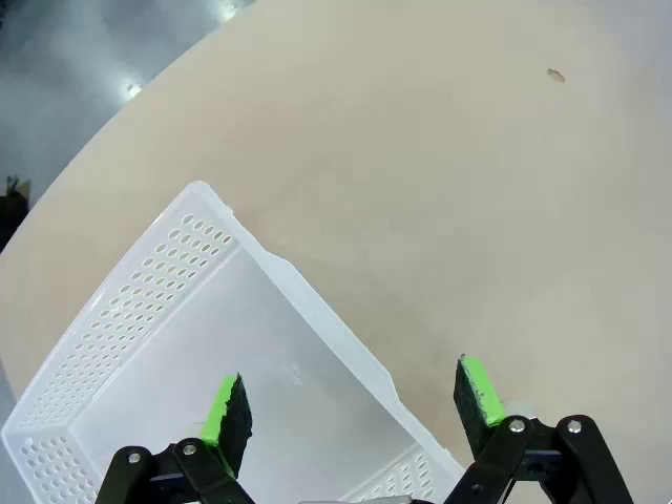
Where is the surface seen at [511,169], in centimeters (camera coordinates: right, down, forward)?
(14.1, -6.9, 26.3)

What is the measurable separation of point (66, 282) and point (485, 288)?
0.332m

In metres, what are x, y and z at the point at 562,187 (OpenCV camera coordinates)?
(0.186, -0.058, 0.259)

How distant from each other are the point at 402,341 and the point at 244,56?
267 millimetres

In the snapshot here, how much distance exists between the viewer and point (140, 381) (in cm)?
25.4

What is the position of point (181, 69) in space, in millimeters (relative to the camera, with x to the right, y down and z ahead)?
(-132, -172, 297)

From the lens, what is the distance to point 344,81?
11.15 inches

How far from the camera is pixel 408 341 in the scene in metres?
0.248

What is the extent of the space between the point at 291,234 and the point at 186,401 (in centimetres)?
14.3

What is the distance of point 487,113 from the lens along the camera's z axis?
272mm

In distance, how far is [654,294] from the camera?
239mm

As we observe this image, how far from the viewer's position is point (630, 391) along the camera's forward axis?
22.8 cm

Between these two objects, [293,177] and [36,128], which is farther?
[36,128]

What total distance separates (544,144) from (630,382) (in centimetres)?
21.0

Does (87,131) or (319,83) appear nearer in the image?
(319,83)

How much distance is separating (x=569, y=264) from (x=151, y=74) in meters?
1.559

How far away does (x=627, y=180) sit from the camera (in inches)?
10.09

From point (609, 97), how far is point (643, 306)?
19.8 cm

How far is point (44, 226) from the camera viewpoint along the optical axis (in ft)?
0.922

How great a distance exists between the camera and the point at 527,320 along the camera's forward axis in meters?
0.244
